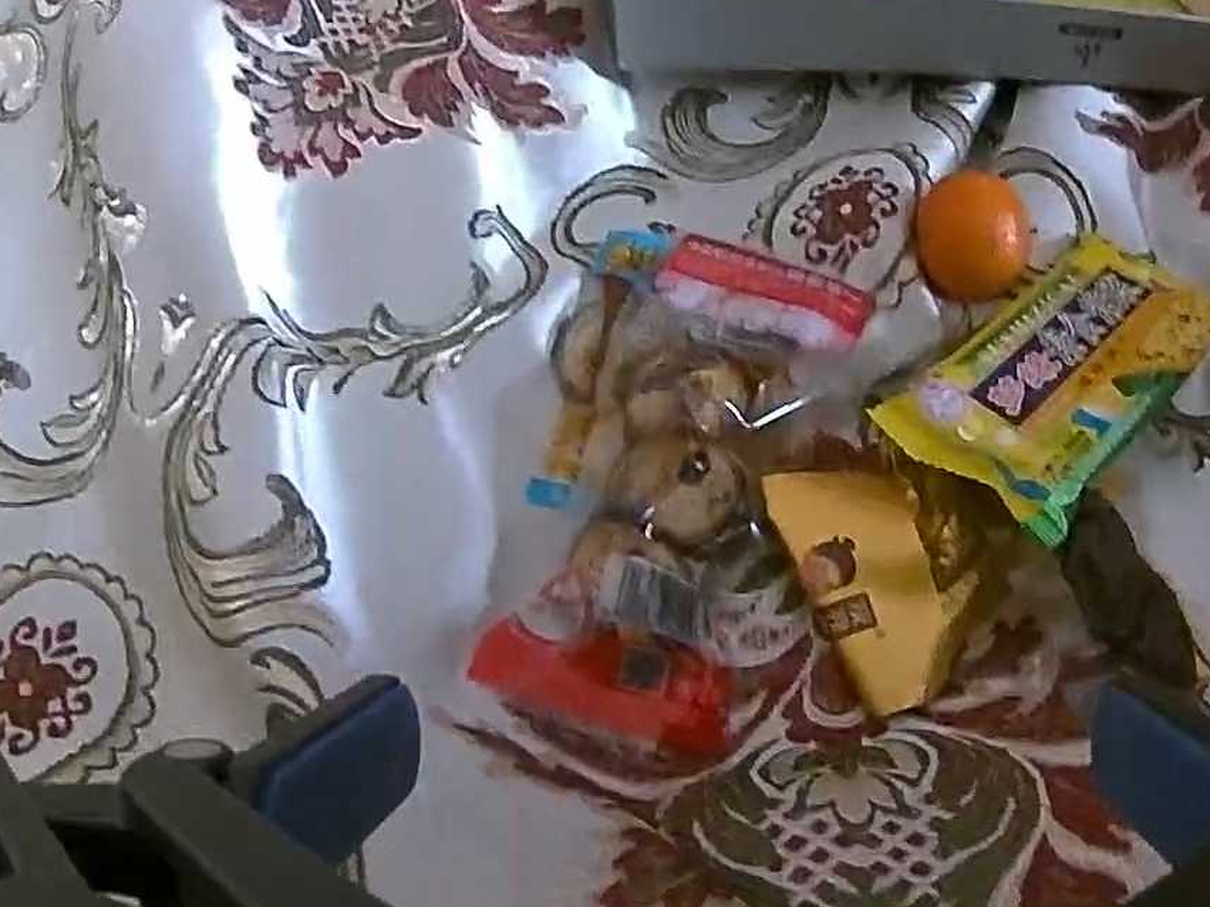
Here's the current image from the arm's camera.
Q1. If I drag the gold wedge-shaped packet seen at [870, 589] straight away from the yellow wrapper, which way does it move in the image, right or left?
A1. left

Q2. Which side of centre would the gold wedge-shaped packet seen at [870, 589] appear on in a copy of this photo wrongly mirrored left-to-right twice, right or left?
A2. right

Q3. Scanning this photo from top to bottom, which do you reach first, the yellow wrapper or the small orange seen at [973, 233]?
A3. the small orange

